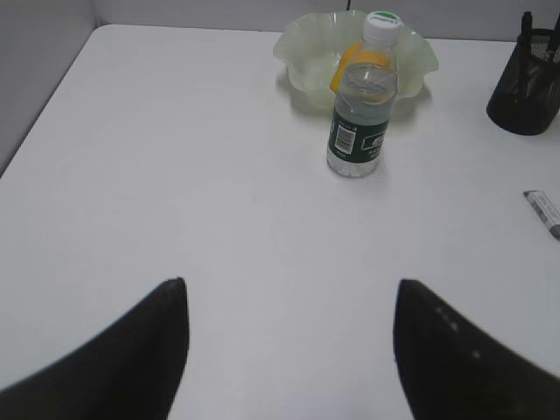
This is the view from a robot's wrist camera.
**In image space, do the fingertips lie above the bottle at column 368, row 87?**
no

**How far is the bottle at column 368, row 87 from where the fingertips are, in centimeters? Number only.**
32.3

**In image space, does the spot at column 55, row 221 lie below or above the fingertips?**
above

